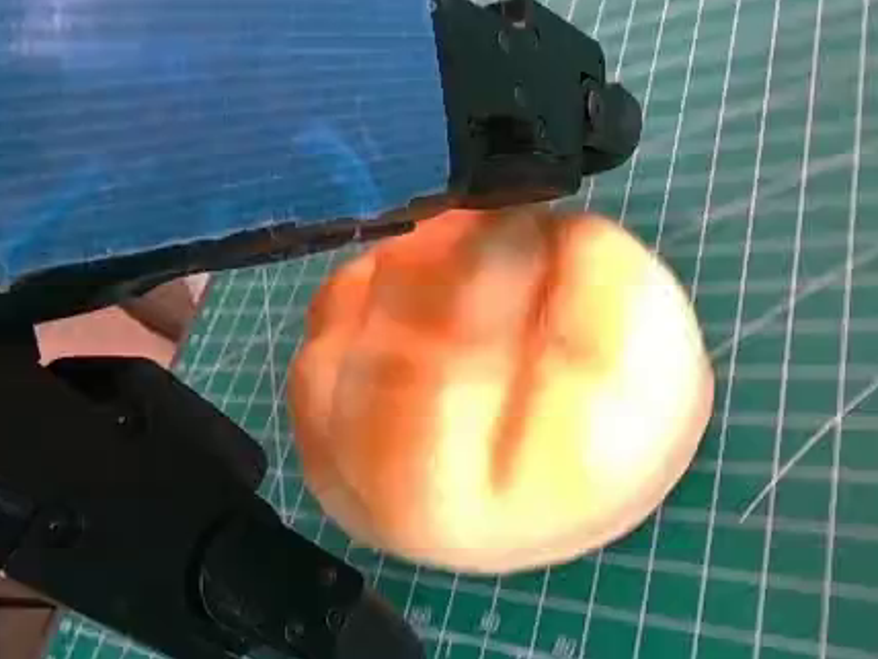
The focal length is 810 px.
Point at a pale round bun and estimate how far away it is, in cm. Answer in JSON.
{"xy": [501, 376], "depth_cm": 12.8}
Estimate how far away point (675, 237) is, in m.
0.178
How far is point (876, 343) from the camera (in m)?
0.143
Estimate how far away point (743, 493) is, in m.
0.142
